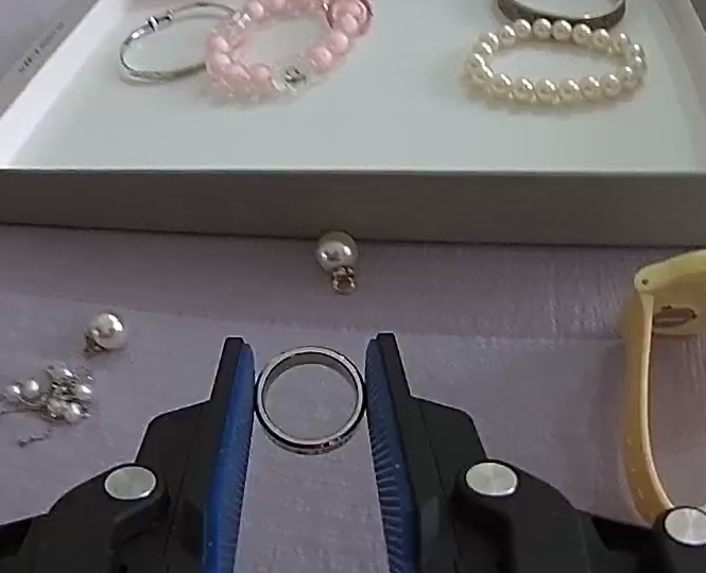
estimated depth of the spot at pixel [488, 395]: 7.2 inches
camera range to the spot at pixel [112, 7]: 13.9 inches
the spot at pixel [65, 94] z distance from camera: 12.4 inches
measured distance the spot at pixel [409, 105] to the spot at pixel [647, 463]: 7.0 inches
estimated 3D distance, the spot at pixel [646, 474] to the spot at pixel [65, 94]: 12.6 inches
